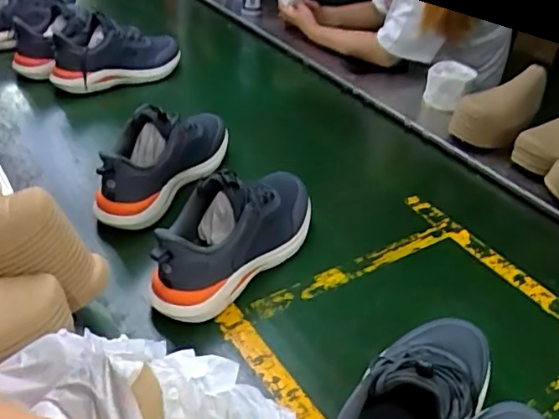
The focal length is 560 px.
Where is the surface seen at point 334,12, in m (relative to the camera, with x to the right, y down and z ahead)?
(0.159, -0.564, 1.602)

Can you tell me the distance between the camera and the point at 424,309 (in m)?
0.778

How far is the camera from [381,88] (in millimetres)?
1385

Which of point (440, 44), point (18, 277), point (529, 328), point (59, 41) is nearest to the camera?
point (18, 277)

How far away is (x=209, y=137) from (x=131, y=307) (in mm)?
344

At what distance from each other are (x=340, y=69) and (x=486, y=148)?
0.439 meters

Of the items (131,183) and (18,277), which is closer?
(18,277)

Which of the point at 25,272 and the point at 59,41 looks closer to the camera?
the point at 25,272

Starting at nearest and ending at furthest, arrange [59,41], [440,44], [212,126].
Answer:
[212,126]
[59,41]
[440,44]

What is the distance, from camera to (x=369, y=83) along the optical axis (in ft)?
4.547

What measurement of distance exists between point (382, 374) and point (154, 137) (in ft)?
1.855

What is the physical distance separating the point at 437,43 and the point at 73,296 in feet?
3.884

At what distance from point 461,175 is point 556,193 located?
18.2 centimetres

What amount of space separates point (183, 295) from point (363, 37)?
3.332 ft

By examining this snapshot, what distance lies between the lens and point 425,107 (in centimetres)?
131.1

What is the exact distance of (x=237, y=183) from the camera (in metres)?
0.761

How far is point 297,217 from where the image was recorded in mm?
851

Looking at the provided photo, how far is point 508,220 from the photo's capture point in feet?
3.817

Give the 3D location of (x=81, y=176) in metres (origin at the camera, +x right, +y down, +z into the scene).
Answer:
(-0.353, -0.059, 0.997)

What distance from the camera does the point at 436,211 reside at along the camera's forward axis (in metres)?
0.975

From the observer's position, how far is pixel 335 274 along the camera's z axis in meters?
0.830

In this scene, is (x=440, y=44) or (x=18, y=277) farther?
(x=440, y=44)

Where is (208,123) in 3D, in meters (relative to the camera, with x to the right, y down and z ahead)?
(-0.129, -0.155, 1.009)
